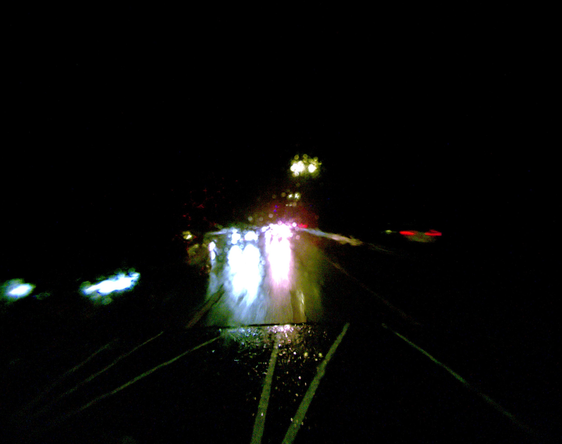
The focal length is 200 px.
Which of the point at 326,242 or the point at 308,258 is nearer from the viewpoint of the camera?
the point at 308,258

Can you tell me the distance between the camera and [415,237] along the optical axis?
9644 millimetres

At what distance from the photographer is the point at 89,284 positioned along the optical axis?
294 centimetres

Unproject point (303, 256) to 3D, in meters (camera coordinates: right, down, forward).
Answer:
(1.09, 1.63, 10.01)

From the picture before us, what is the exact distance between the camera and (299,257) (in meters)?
9.90

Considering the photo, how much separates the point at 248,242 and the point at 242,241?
56 cm

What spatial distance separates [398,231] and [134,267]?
38.7 feet

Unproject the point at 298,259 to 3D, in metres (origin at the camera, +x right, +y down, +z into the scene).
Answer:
(0.75, 1.64, 9.23)

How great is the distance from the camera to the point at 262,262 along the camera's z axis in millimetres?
8819

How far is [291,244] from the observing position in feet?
53.2

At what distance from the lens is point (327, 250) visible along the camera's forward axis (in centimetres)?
1146

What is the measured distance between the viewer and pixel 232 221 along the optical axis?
54.4 m

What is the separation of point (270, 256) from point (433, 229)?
7.87m

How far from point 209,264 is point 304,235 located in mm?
19288

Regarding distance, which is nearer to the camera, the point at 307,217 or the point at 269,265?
the point at 269,265

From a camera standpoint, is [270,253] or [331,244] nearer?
[270,253]

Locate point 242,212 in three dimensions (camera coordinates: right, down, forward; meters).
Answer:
(-10.06, -2.96, 50.22)

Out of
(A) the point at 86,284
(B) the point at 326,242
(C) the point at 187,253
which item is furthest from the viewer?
(B) the point at 326,242

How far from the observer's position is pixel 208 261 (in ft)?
21.7

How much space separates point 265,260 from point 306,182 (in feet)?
76.3

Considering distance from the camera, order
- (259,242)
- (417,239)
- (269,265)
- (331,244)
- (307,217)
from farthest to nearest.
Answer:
1. (307,217)
2. (259,242)
3. (331,244)
4. (417,239)
5. (269,265)

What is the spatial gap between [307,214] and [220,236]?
1344 centimetres

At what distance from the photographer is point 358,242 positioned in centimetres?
914
